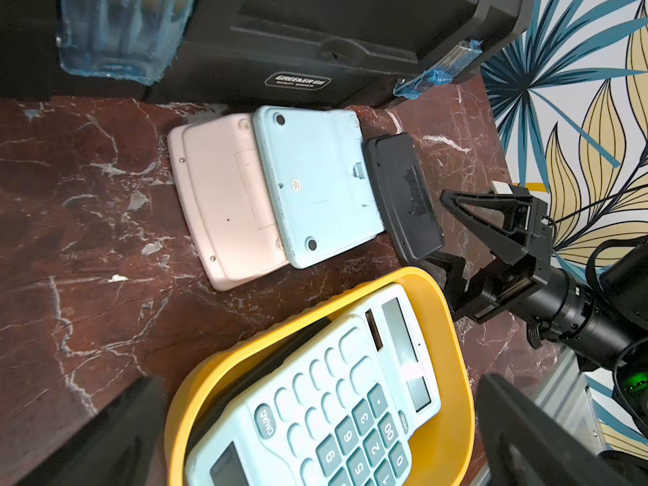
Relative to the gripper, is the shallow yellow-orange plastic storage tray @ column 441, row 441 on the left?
no
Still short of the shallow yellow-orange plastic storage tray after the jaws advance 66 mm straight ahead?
yes
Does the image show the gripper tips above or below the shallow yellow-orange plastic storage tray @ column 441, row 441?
above
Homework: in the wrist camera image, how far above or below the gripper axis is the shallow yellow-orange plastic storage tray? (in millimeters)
220 down
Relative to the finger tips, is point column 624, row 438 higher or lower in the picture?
lower
